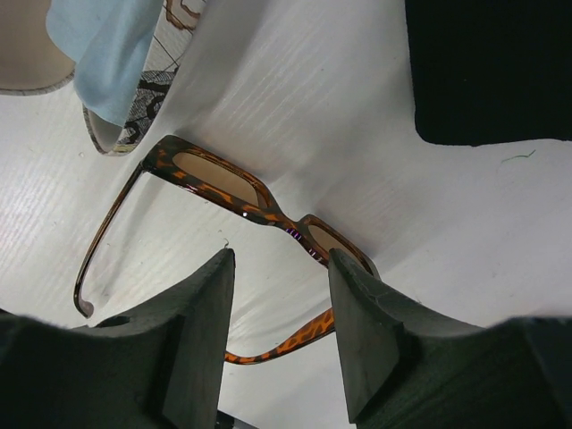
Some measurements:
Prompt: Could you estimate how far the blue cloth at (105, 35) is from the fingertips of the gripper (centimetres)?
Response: 10.6cm.

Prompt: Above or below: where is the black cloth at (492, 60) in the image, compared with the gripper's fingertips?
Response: Above.

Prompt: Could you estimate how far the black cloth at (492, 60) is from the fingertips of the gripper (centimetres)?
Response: 11.8cm.

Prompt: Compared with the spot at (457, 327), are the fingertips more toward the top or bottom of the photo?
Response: Top.

